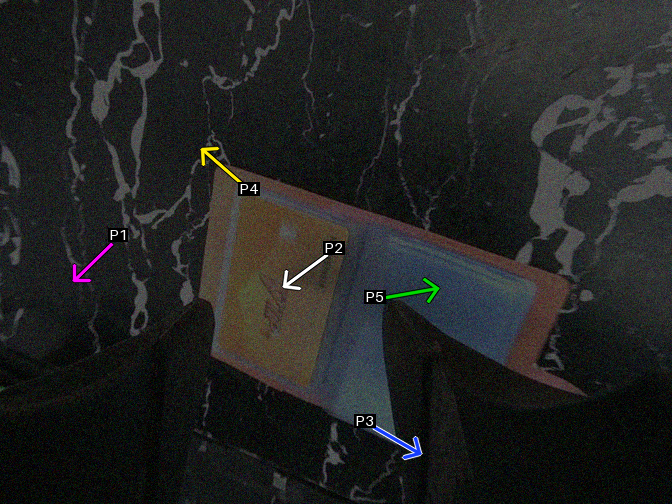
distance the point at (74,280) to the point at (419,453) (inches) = 10
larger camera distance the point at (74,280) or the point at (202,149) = point at (74,280)
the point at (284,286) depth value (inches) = 8
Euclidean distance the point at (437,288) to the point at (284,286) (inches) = 3
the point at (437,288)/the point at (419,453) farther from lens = point at (437,288)
